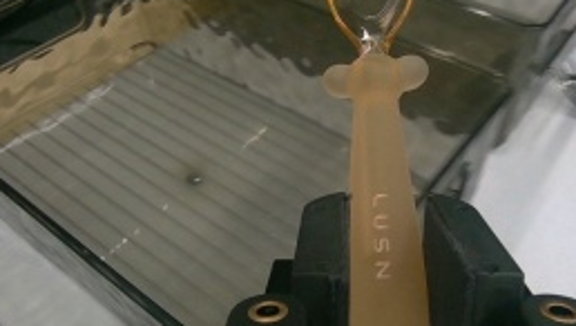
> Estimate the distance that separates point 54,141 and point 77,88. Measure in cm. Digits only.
4.6
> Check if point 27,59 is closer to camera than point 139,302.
No.
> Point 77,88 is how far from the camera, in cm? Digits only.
32.5
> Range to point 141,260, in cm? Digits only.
23.4
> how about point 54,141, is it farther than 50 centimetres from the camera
No.
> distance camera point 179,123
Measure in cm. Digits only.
29.8
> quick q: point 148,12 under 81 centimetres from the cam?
Yes.
